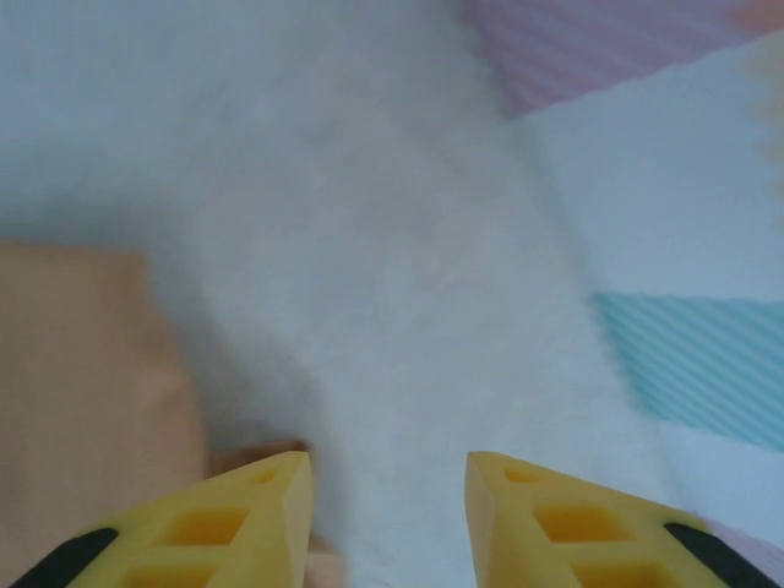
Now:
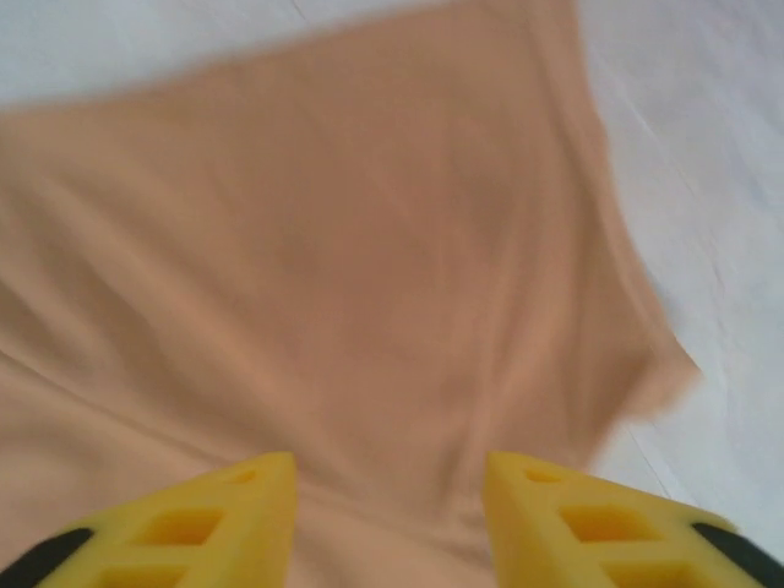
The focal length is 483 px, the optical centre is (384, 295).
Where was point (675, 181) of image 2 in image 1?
[320, 216]
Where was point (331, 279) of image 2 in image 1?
out of view
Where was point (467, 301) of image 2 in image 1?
[36, 361]
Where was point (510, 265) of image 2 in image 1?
[101, 312]
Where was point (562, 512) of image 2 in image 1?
on the gripper
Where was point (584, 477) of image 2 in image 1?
on the gripper
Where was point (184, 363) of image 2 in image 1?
out of view
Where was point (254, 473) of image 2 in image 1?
on the gripper
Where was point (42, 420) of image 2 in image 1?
out of view
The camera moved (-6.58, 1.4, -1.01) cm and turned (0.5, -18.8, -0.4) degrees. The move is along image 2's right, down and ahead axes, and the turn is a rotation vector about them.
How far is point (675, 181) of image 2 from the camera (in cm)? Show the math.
In image 1: (320, 216)
Lens distortion: small
Corrected for the turn = (320, 216) rotated by (-0.5, 18.8, 0.4) degrees = (481, 220)
Disparity in x = 481 - 675 = -194 px
Pixels from centre = 481 - 384 = 97 px
Depth = (focal length · move right - pixels from centre · move ahead) / disparity = (483 · (-6.58) - 97 · (-1.01)) / (-194) = (-3178.14 - (-97.97)) / (-194) = -3080.17 / (-194) = 15.9 cm
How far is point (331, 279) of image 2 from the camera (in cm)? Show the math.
In image 1: out of view, so can't triangulate
Estimated depth ≈ 13.2 cm
